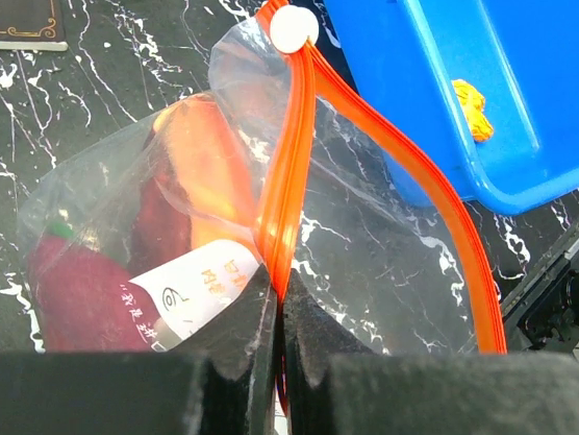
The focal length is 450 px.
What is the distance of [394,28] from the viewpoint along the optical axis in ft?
1.226

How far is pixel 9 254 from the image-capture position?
0.307 meters

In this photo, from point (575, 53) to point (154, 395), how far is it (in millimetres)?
620

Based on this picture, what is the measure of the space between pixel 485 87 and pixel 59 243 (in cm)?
49.7

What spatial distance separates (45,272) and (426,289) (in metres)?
0.340

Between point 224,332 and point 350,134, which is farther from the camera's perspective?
point 350,134

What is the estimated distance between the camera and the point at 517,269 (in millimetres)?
512

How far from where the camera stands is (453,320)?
1.501 ft

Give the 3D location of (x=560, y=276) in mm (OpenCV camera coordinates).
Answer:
(324, 71, 536)

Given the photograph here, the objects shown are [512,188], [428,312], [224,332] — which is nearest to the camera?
[224,332]

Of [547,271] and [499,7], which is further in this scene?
[499,7]

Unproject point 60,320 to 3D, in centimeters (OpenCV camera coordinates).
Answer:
(-15.7, 7.1, 30.6)

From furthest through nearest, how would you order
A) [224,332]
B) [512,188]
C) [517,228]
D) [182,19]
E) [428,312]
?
[517,228], [512,188], [428,312], [182,19], [224,332]

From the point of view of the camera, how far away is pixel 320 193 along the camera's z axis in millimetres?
423

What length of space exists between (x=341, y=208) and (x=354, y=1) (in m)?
0.190

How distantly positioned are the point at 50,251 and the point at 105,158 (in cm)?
8.1

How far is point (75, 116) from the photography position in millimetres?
345

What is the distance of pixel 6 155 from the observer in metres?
0.319

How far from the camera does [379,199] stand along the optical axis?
0.451 metres

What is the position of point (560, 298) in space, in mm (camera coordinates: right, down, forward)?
(316, 95, 523)

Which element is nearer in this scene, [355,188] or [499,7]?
[355,188]

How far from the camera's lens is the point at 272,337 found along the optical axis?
0.088 metres

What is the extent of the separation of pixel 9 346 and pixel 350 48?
384mm
